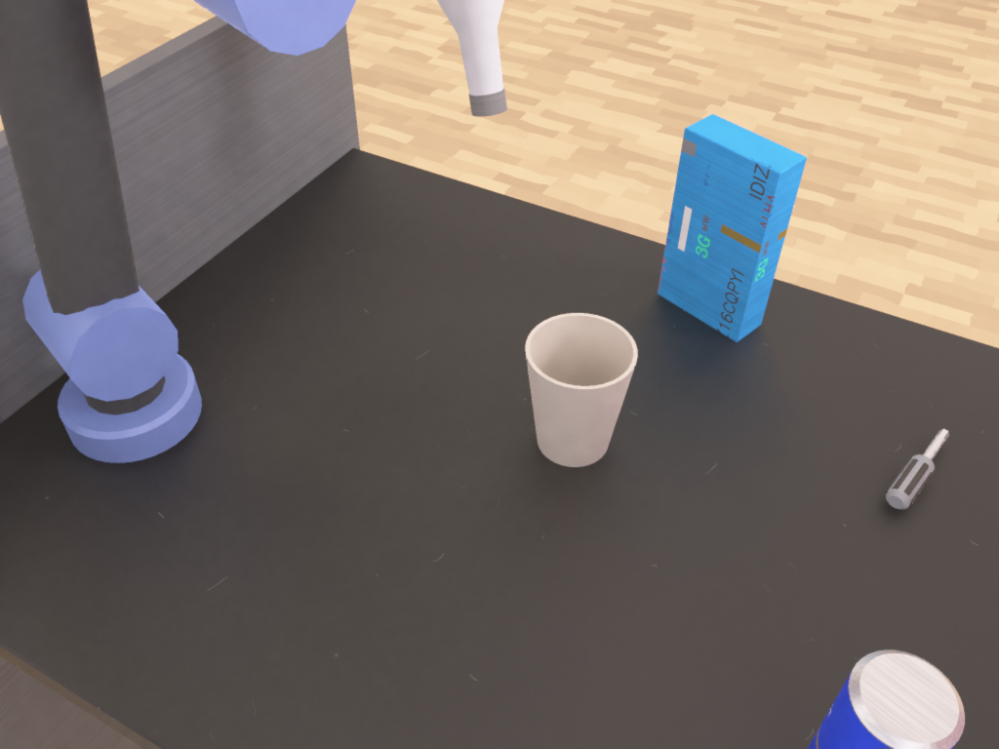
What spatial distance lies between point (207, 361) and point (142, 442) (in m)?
0.116

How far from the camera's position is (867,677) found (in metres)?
0.441

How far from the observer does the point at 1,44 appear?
1.678 feet

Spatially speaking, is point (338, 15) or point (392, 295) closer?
point (338, 15)

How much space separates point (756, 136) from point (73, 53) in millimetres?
495

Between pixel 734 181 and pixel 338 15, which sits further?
pixel 734 181

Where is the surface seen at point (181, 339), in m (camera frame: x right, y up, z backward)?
(-0.281, 0.031, -0.809)

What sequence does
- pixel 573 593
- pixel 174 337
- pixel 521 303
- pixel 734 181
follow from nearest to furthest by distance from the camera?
pixel 573 593 < pixel 174 337 < pixel 734 181 < pixel 521 303

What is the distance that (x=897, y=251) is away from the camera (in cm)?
228.3

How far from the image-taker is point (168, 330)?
66.2 cm

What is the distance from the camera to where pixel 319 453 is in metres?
0.716

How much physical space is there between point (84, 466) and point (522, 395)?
34.8 cm

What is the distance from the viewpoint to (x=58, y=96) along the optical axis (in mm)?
534

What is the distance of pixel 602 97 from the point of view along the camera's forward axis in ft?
9.336

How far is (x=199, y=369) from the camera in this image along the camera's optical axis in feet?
2.567

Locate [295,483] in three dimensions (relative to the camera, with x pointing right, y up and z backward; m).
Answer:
(-0.155, -0.083, -0.694)

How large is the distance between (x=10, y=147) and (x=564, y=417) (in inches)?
15.75
